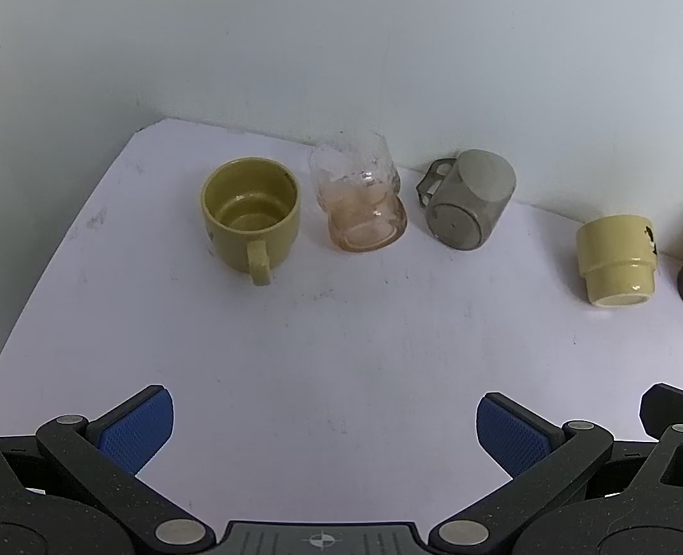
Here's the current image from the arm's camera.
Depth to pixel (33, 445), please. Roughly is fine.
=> approximately 8 cm
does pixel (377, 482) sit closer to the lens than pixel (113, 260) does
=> yep
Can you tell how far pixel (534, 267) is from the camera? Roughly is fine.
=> approximately 49 cm
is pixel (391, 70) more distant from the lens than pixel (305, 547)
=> yep
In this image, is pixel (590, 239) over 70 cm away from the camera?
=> nope
